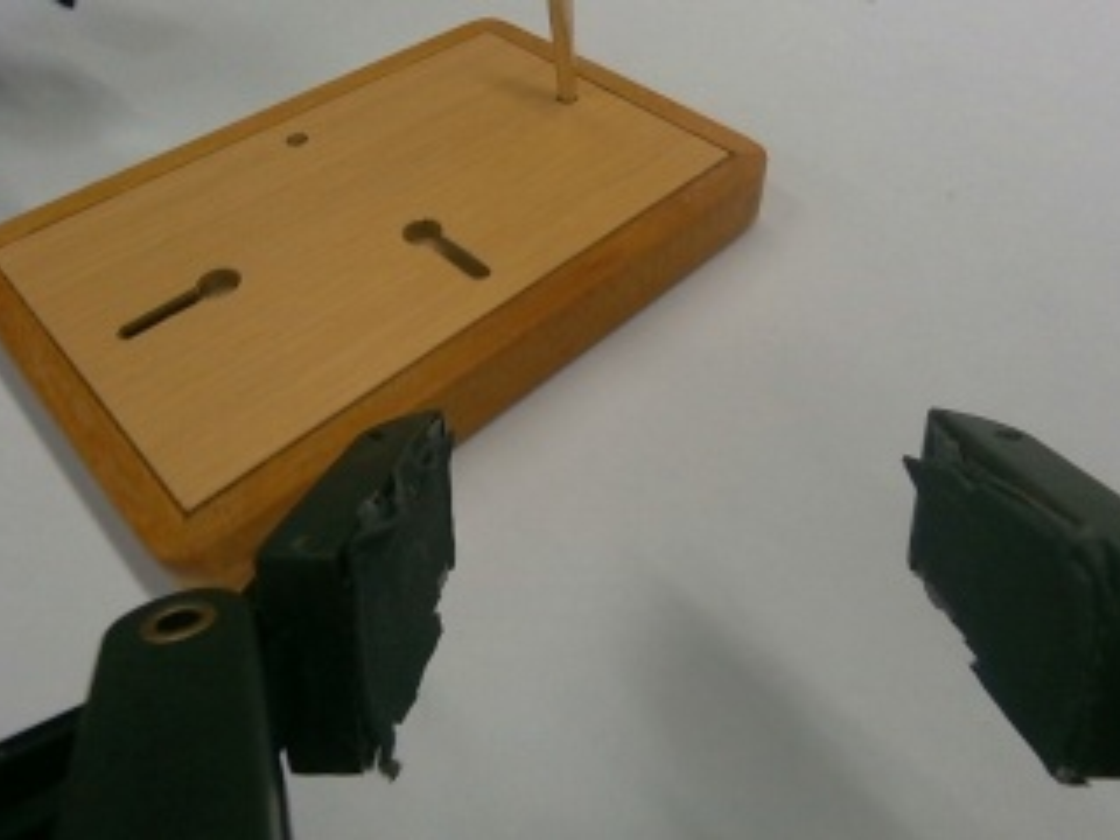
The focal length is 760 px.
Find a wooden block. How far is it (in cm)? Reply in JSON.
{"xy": [229, 306], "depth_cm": 16.5}
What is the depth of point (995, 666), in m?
0.083
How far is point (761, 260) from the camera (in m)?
0.207
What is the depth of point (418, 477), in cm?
8.7
